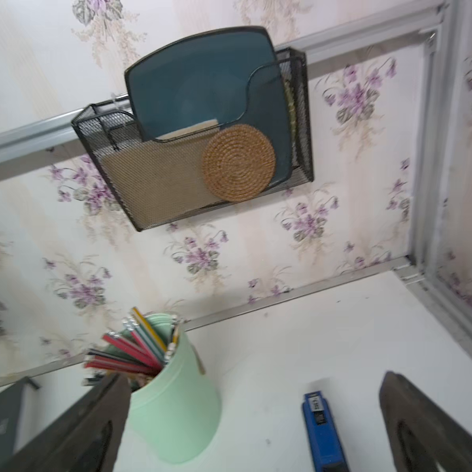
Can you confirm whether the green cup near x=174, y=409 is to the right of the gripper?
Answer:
No.
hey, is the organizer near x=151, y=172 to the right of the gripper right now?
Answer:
No.
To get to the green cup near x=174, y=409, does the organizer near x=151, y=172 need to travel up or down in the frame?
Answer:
Down.
